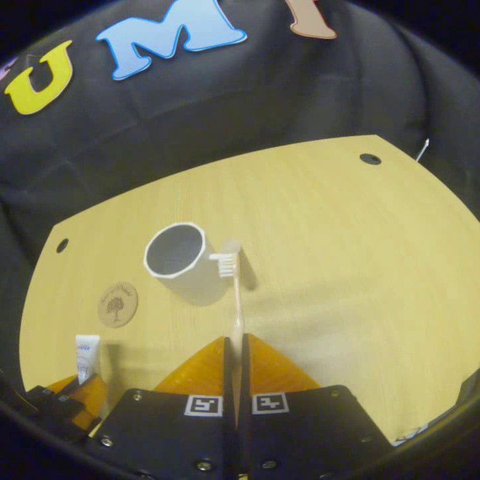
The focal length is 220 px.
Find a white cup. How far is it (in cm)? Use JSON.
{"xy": [178, 249], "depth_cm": 27.7}
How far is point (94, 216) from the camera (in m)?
0.521
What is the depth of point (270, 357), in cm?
11.5
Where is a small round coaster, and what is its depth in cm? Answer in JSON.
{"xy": [119, 301], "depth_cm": 33.7}
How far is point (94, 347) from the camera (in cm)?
20.9
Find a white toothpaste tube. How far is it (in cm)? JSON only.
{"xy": [87, 341], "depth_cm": 21.2}
